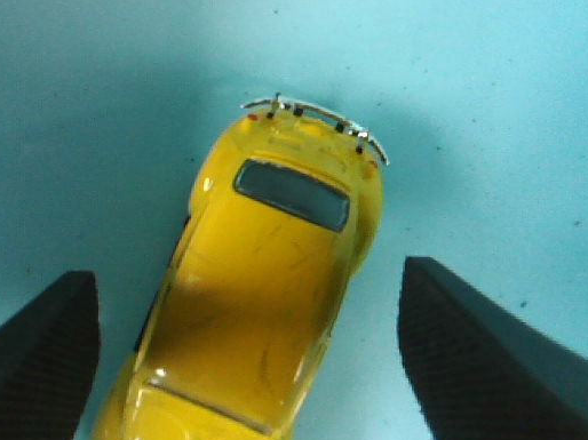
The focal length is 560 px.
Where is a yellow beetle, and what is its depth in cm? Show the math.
Position in the image: (215, 378)
Endpoints: (168, 266), (330, 331)
Apparent size = sqrt((330 - 168)^2 + (331 - 266)^2) = 175 px
True size: about 3.8 cm
Distance = focal length * true size / apparent size = 560 * 3.8 / 175 = 12.2 cm
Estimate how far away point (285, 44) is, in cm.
17.0
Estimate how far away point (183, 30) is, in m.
0.171
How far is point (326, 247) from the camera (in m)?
0.120
